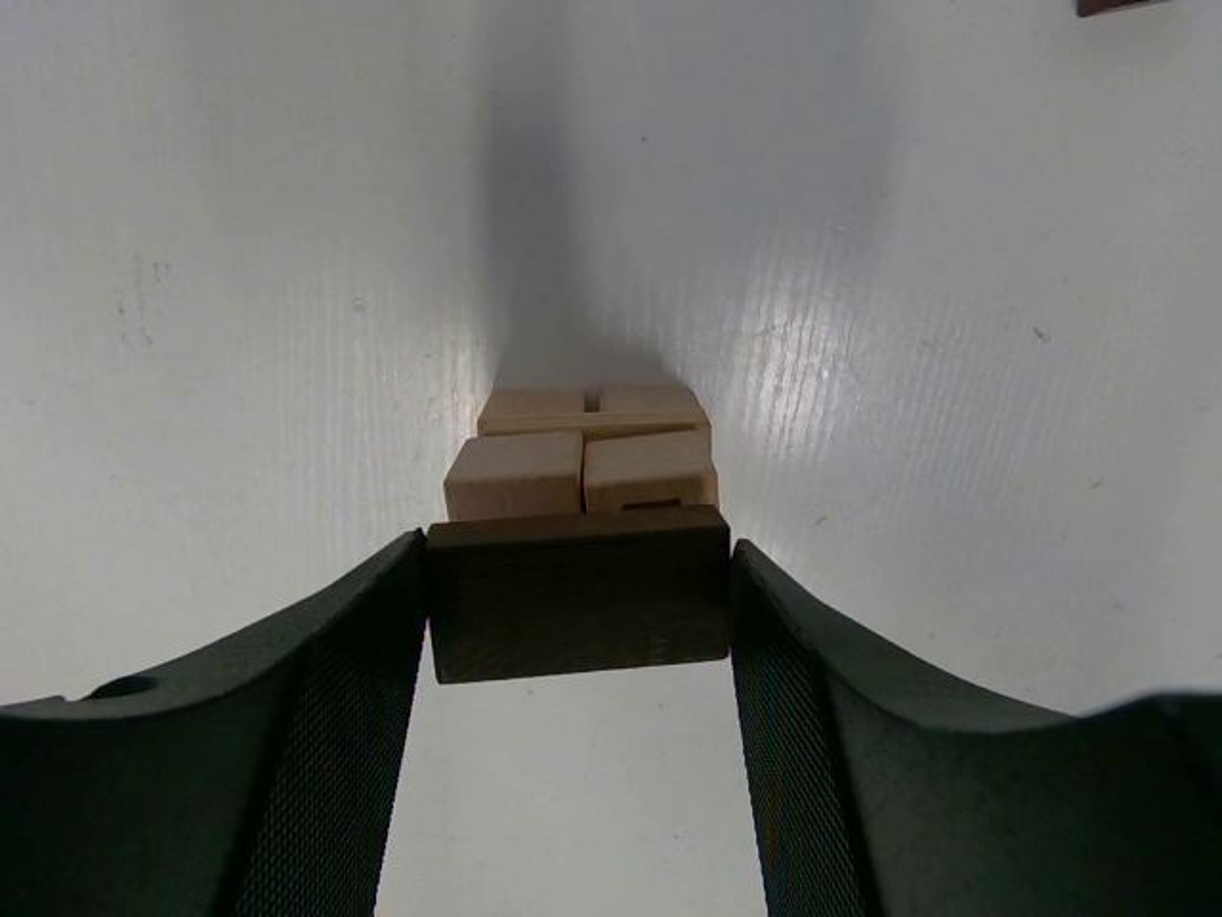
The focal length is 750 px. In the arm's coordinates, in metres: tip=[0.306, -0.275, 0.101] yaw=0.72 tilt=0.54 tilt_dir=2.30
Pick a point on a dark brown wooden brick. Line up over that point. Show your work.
Dark brown wooden brick: pixel (577, 593)
Spot straight below the gripper: (578, 551)
Offset right in the picture ≈ 0.000 m
Offset up in the picture ≈ -0.007 m
Picture right, in the arm's axes = (cos(yaw), sin(yaw)) = (cos(0.72), sin(0.72)) = (0.752, 0.659)
Picture up, in the arm's axes = (-sin(yaw), cos(yaw)) = (-0.659, 0.752)
Move = offset right · picture right + offset up · picture up = 0.000 · (0.752, 0.659) + (-0.007) · (-0.659, 0.752) = (0.005, -0.005) m
Target = tip + move = (0.306, -0.275) + (0.005, -0.005) = (0.311, -0.280) m
Distance to move = √(0.005² + (-0.005)²) = 0.007 m
Lined up before moving (within 0.02 m)? 0.007 < 0.02, so yes
